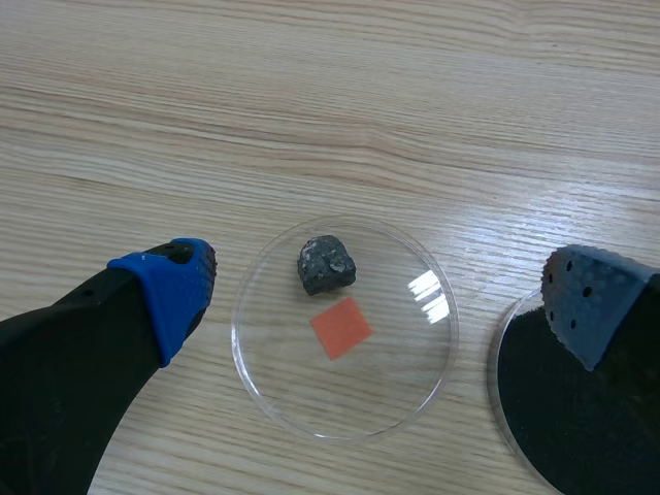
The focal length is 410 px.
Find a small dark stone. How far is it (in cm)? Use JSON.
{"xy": [326, 268], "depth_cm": 17.2}
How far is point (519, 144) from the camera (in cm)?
20.4
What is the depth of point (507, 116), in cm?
21.0
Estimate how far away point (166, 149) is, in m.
0.210
